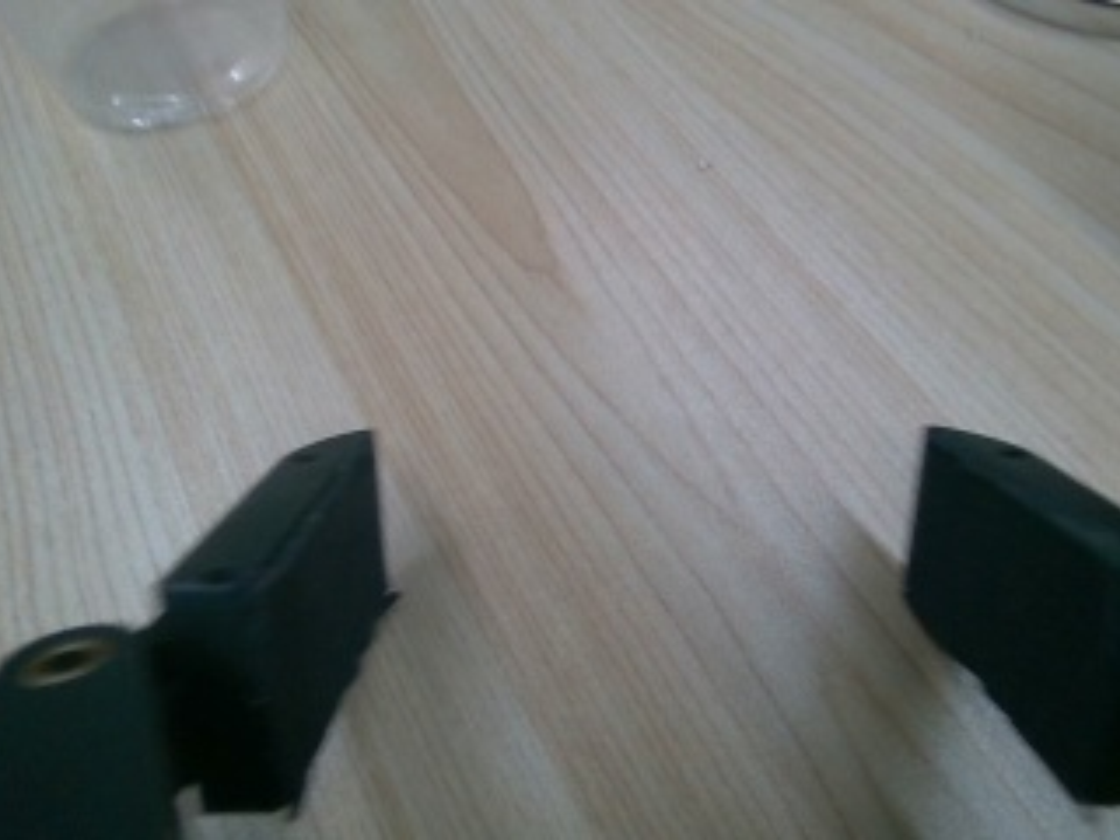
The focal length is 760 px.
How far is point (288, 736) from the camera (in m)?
0.065
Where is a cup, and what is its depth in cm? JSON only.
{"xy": [152, 61], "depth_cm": 16.2}
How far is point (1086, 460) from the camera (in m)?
0.113
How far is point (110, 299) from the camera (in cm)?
13.1
